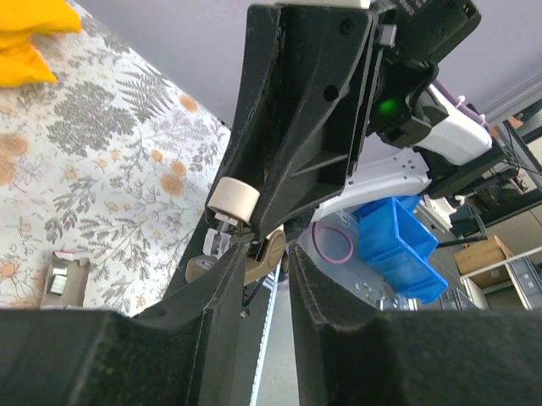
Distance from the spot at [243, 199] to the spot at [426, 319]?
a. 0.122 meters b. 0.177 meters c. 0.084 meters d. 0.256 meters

a

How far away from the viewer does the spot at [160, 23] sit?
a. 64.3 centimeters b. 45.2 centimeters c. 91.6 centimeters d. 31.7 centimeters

a

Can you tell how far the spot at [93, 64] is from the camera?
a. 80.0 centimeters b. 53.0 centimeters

b

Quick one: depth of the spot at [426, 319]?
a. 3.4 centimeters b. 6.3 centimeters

a

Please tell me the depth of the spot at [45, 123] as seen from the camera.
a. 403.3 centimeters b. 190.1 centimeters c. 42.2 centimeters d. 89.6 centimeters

c

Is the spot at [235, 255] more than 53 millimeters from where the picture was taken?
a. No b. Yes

b

